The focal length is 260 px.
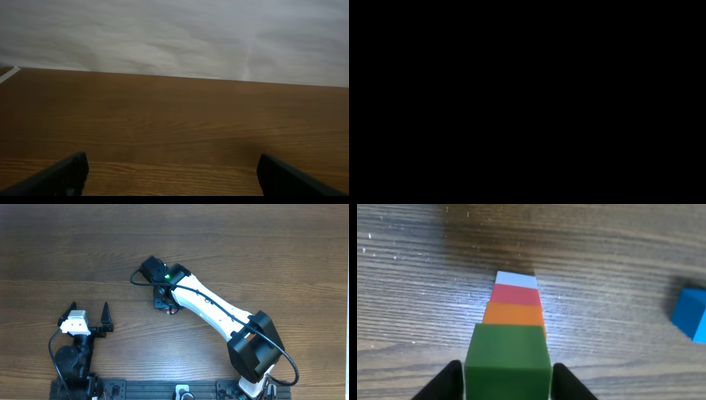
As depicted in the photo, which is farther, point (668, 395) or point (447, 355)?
point (668, 395)

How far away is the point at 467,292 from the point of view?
176mm

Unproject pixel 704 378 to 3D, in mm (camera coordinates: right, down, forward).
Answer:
(134, 60, 217)

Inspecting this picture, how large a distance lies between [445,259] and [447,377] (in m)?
0.104

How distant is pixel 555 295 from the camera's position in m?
0.181

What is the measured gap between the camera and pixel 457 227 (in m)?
0.159

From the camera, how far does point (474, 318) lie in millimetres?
184

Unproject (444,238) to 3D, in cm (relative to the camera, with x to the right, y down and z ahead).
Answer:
(-5.6, -4.1, 16.1)

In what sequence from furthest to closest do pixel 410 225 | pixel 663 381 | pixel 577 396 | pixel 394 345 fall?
pixel 663 381 > pixel 394 345 > pixel 410 225 > pixel 577 396

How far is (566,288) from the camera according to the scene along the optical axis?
0.589 ft

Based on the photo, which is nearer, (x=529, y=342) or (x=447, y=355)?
(x=529, y=342)

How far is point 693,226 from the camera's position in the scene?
16.9cm

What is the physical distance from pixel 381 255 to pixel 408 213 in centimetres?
3.5

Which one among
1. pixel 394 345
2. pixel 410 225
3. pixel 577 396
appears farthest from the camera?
pixel 394 345

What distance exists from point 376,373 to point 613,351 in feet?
0.609

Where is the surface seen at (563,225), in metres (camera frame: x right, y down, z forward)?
(0.019, -0.048, 0.163)

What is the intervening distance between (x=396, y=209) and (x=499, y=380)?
13.1 cm

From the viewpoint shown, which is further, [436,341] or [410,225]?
[436,341]

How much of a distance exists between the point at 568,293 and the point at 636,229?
0.057 m

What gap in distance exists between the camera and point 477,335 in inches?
3.70

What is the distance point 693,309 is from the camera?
173 mm

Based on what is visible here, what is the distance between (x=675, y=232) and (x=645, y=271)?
0.028 meters

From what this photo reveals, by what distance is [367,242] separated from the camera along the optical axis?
0.158m
